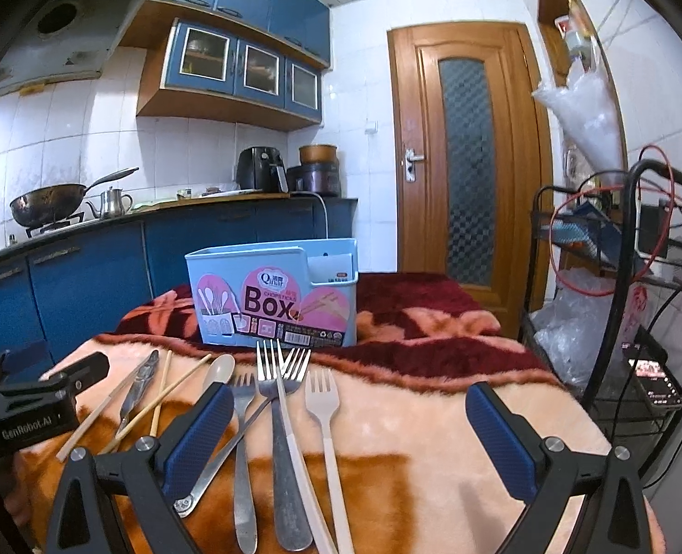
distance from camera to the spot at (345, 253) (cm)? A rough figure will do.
33
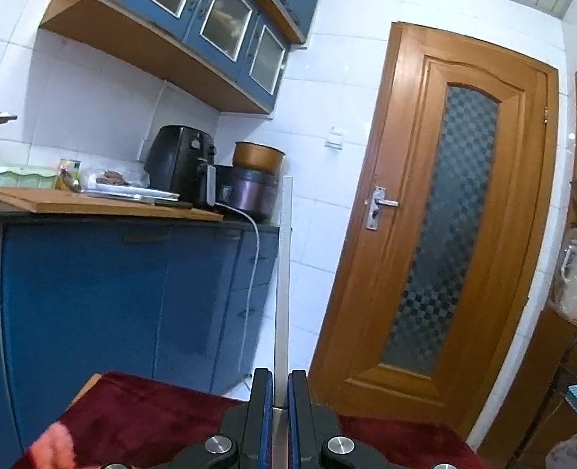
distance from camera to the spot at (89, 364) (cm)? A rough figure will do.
63
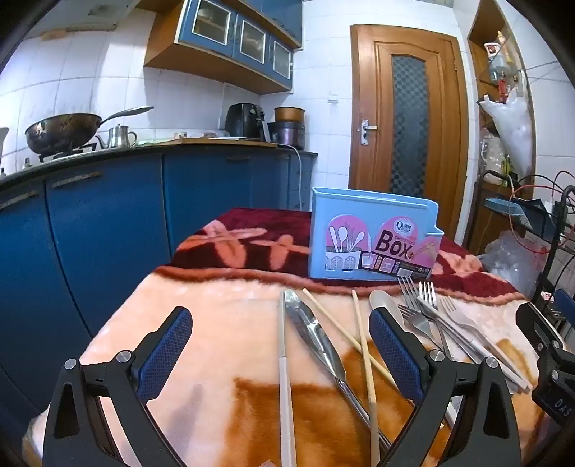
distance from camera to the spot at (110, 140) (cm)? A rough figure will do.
69
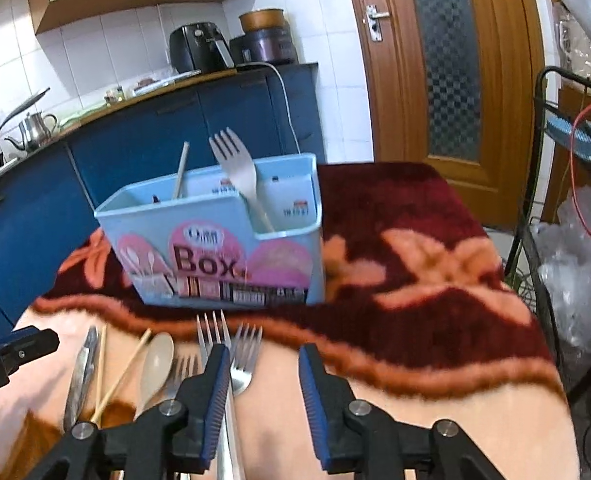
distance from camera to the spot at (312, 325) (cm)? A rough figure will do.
22
